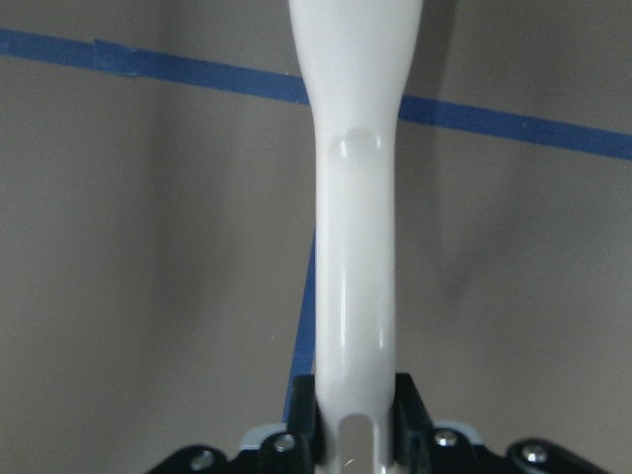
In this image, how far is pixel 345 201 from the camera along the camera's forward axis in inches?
5.18

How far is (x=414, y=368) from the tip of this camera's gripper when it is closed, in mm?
67

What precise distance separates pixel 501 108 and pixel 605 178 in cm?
5.4

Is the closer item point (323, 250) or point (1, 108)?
point (323, 250)

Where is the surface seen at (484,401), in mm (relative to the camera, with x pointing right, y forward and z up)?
(80, 223, -82)

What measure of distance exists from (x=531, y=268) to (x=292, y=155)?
0.379 feet

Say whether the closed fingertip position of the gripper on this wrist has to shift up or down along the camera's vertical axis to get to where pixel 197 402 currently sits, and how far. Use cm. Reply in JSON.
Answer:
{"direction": "down", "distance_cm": 2.4}

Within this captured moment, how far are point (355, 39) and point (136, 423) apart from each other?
0.686 feet

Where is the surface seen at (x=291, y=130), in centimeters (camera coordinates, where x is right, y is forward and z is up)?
(-1.2, 18.4, 4.2)

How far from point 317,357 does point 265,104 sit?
0.101m

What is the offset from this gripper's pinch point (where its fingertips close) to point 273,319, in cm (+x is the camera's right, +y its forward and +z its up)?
(-3.3, 5.1, 2.0)

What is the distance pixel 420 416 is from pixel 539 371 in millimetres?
119

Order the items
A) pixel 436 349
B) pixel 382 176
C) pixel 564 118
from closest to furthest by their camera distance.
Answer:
1. pixel 382 176
2. pixel 564 118
3. pixel 436 349

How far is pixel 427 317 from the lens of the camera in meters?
0.210

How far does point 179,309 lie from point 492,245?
143 millimetres

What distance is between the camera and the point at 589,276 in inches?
7.96

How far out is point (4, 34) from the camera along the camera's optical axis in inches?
6.89

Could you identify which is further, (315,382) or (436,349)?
(436,349)

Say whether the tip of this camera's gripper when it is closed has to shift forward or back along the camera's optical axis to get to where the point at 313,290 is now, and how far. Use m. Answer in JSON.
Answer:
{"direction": "forward", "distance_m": 0.046}

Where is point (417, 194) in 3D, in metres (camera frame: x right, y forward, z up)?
(0.040, 0.192, 0.017)

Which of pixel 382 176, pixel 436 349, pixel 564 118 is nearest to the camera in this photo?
pixel 382 176

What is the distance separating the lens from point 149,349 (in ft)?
0.712

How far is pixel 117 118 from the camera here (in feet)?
0.604

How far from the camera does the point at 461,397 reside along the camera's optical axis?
0.223 m

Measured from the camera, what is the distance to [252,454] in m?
0.114

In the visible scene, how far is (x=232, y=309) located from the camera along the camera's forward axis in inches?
8.26

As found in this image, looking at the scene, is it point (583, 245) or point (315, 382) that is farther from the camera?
point (583, 245)
